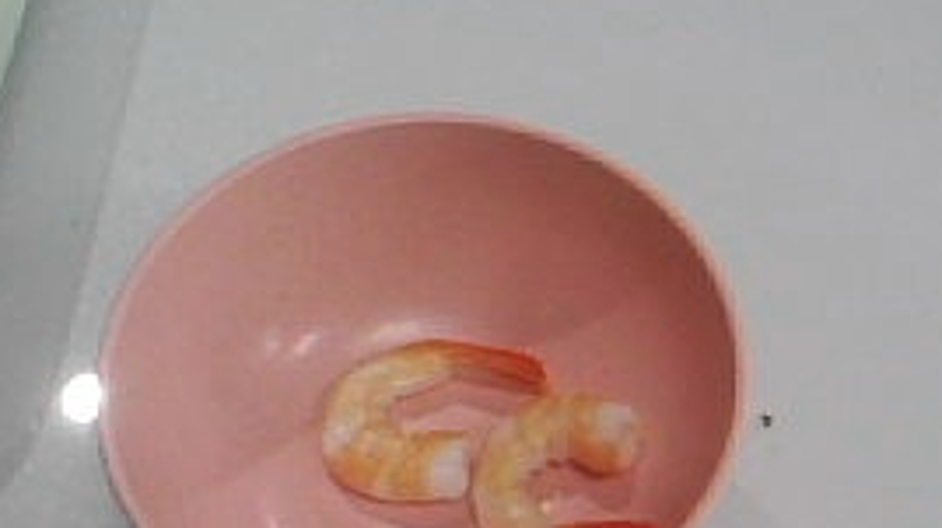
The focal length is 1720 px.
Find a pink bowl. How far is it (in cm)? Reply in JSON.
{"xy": [362, 239], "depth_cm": 40.4}
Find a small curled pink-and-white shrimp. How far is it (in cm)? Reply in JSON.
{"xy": [386, 459], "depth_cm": 39.7}
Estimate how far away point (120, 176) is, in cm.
45.9
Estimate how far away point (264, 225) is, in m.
0.392
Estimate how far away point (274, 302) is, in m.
0.398
